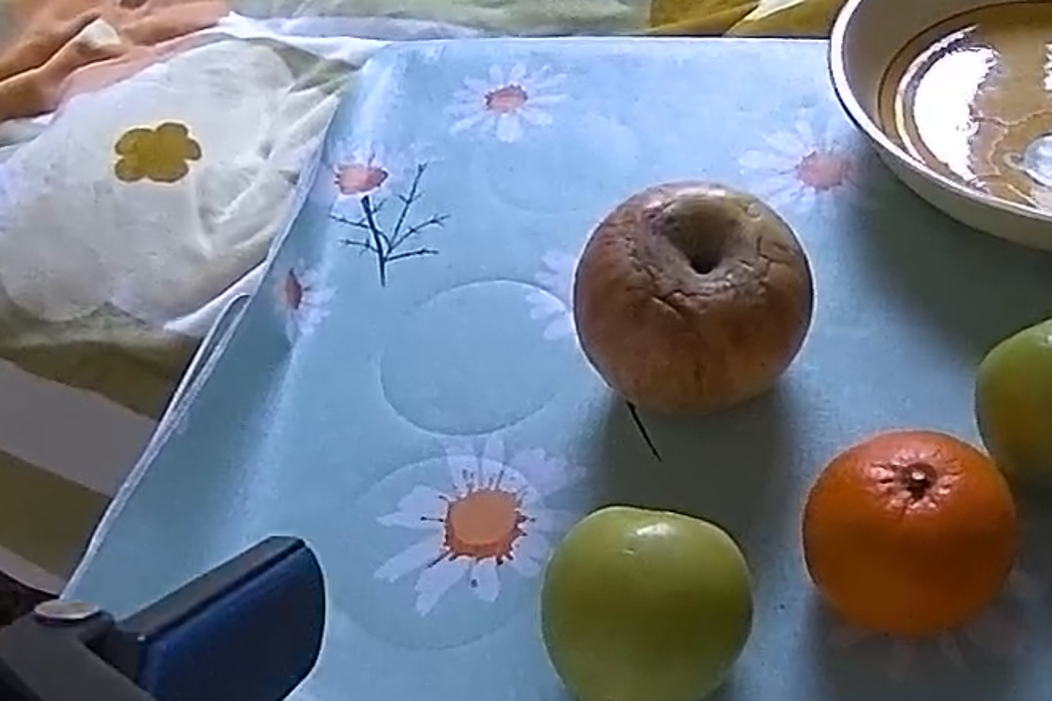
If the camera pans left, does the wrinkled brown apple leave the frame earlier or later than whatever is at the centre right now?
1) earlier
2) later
1) earlier
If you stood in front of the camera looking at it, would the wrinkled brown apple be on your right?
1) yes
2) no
2) no
